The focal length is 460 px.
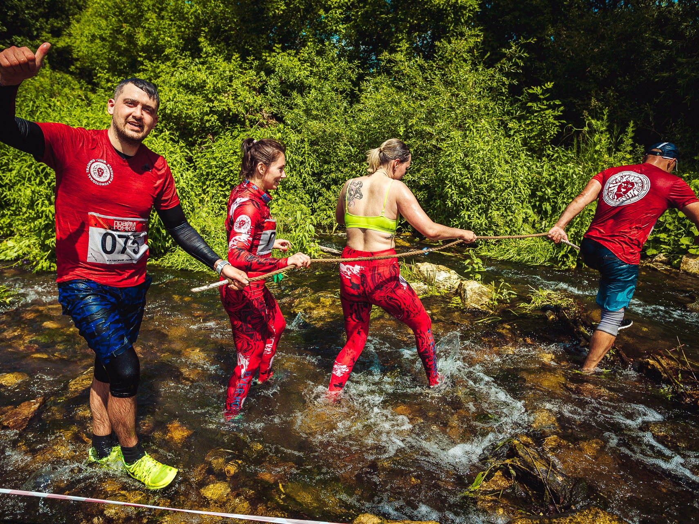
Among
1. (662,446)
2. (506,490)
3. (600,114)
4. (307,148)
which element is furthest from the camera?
(600,114)

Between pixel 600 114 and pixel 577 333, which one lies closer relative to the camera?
pixel 577 333

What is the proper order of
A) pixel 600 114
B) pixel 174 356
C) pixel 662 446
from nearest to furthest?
pixel 662 446 < pixel 174 356 < pixel 600 114

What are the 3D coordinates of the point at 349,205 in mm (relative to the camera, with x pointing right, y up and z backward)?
(1, 457, -3686)

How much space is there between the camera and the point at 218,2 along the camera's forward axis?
17.1 m

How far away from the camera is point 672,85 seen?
40.9ft

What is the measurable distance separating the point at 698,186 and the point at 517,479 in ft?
28.6

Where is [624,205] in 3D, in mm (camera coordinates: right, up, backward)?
(2535, 520, -4311)

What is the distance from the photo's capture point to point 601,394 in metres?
4.32

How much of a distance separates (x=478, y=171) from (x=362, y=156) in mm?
3298

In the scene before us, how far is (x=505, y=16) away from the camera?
625 inches

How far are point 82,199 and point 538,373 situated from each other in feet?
14.1

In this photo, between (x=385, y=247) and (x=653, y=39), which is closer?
(x=385, y=247)

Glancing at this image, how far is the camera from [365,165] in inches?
445

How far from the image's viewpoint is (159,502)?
2694 millimetres

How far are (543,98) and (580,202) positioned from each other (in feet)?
24.6

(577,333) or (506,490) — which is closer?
(506,490)

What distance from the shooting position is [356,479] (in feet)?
10.2

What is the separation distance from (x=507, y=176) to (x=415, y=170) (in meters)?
2.21

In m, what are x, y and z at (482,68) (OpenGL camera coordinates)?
(3.64, 5.30, -12.67)

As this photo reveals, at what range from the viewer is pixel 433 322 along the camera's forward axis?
5917 mm

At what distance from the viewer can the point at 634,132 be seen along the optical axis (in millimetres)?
13013

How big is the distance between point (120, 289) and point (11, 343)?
328 centimetres
